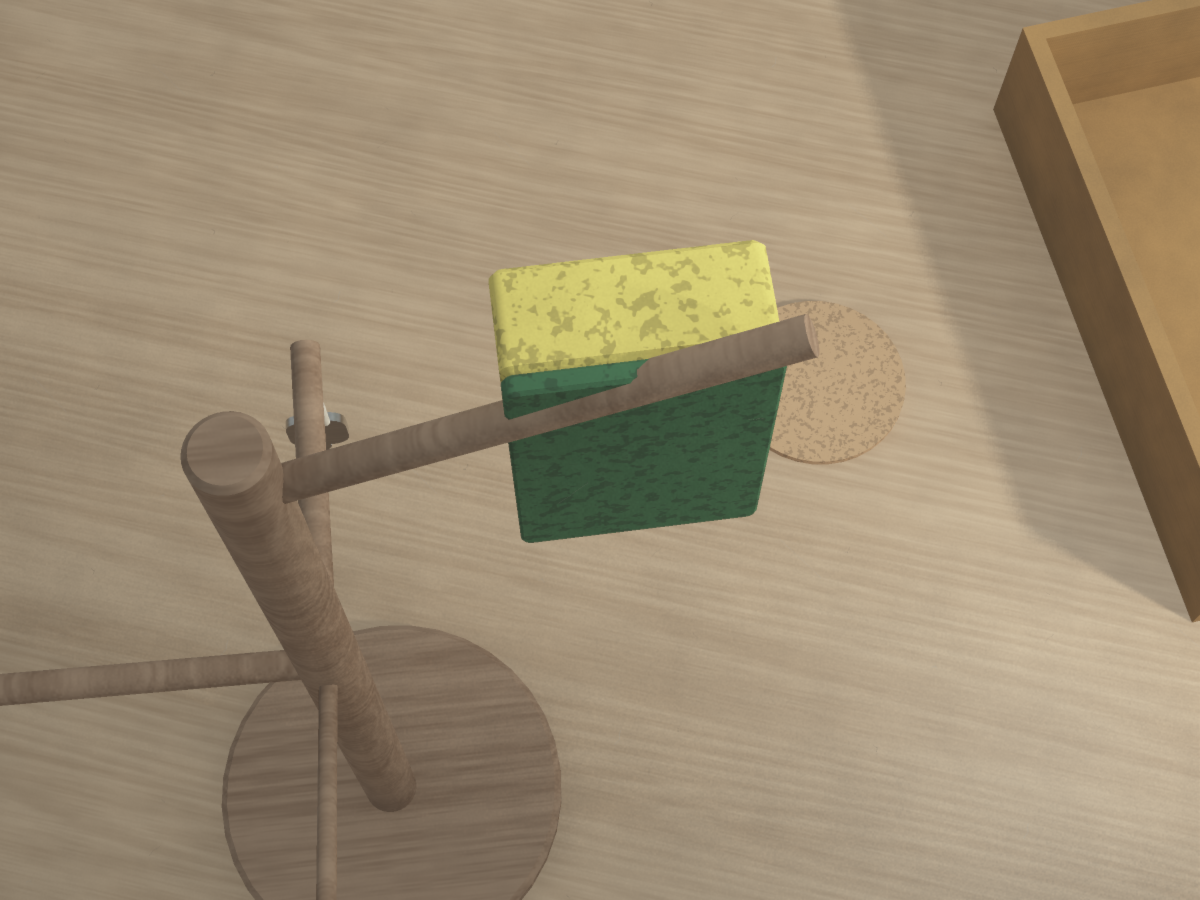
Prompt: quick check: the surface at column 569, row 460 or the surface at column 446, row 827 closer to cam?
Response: the surface at column 569, row 460

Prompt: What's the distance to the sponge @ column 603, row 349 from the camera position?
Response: approximately 45.1 centimeters

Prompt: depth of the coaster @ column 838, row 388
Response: approximately 92.8 centimeters

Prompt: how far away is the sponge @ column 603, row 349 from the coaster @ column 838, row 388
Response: approximately 49.1 centimeters

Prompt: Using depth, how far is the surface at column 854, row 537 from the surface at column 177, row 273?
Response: approximately 37.6 centimeters

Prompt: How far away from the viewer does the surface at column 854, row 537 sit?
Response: approximately 90.1 centimeters

